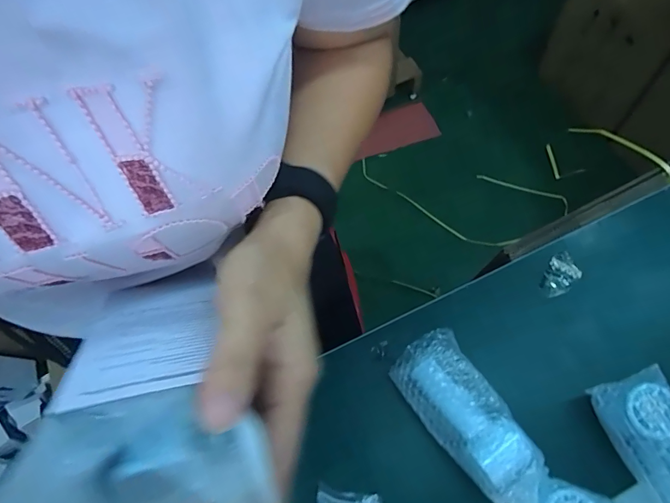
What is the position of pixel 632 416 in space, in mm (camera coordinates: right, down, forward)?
(319, 178, 399)

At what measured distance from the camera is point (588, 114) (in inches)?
62.78

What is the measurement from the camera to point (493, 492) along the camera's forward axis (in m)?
0.381

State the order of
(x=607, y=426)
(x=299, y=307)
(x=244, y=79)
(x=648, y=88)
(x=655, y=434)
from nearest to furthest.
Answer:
1. (x=244, y=79)
2. (x=299, y=307)
3. (x=655, y=434)
4. (x=607, y=426)
5. (x=648, y=88)

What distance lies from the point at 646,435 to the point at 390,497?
11.27 inches

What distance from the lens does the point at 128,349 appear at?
207mm

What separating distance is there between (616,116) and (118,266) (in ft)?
5.797

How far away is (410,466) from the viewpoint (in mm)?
462

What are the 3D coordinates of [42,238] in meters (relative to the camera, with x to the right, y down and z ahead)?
(-0.122, -0.004, 0.178)

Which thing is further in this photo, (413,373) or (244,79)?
(413,373)

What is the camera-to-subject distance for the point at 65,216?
177 mm

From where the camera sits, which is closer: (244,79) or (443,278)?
(244,79)

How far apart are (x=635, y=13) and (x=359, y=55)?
4.864 feet

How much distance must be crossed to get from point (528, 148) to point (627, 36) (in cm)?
129.9

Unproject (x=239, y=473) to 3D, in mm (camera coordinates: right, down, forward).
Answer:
(-46, 110, 193)

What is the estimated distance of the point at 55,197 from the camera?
0.173m

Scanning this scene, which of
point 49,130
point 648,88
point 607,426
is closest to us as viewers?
point 49,130

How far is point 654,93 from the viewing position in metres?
1.310

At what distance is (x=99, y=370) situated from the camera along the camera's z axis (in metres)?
0.190

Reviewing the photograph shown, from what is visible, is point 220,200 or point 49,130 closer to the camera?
point 49,130

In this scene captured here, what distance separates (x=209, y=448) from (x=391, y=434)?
0.343 meters

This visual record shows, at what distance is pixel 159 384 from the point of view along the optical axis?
17.8 centimetres

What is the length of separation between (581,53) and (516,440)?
1.660 metres
